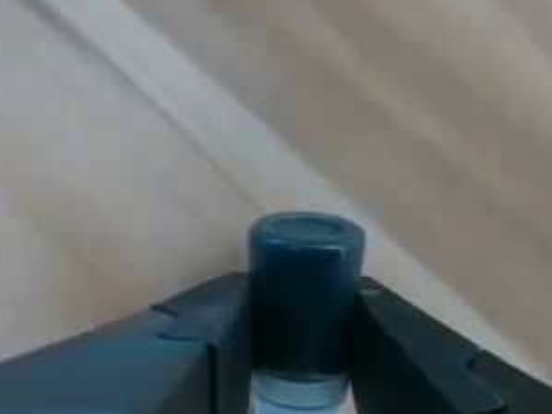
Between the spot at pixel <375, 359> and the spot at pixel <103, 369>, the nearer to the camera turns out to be the spot at pixel <103, 369>.
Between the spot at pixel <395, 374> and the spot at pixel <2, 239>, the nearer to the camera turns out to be the spot at pixel <395, 374>.
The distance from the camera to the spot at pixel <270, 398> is 97 mm.
